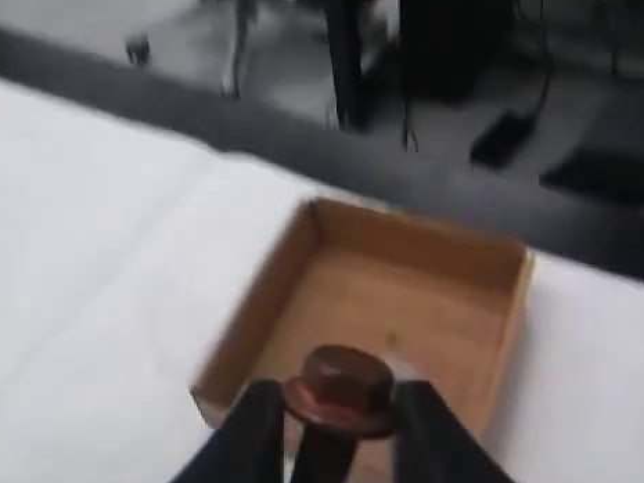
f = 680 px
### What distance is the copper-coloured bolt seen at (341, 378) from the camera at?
4.5 in.

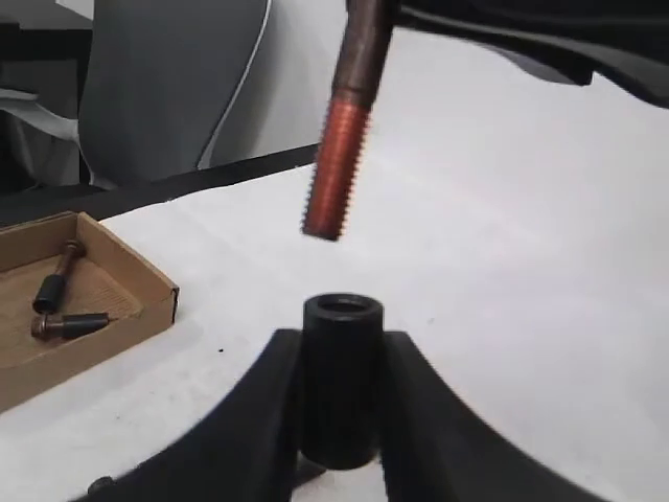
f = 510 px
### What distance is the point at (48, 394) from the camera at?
14.7 in.

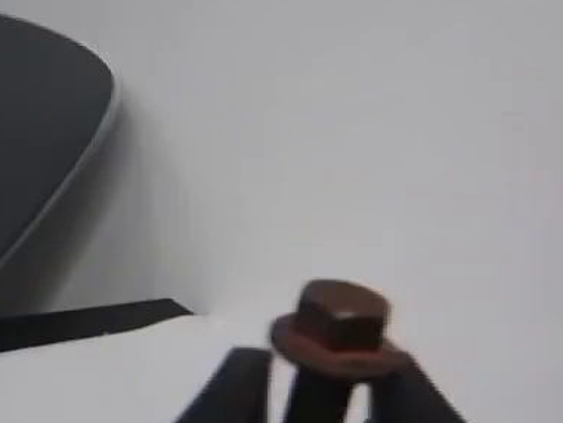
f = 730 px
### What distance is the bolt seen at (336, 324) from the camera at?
3.9 in.

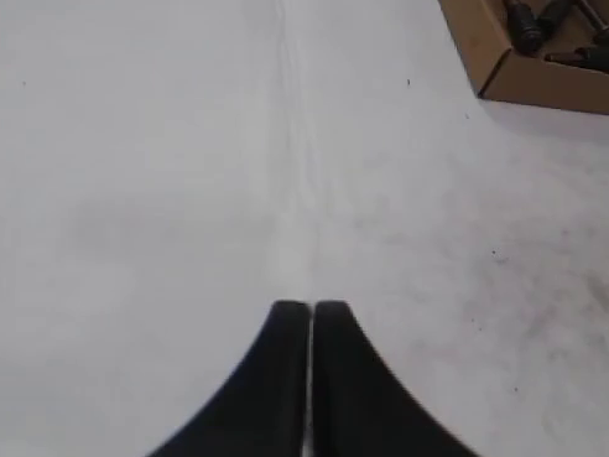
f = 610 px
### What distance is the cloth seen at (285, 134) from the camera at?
13.0 in.

